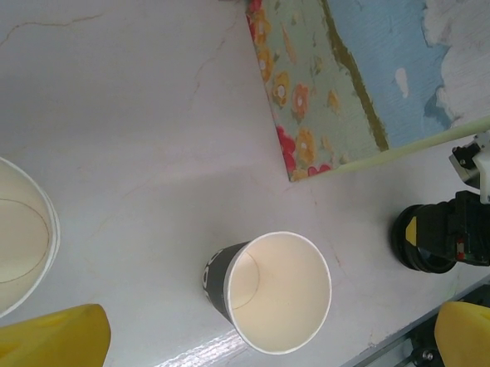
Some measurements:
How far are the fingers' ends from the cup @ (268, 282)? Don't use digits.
Twenty-five centimetres.

